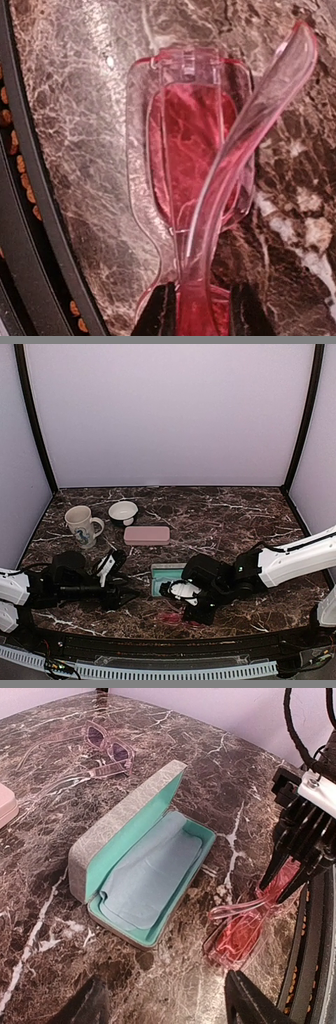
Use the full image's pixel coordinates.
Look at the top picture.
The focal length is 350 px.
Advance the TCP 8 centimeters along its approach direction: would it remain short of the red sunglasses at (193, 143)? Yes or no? no
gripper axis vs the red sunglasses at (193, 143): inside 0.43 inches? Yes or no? no
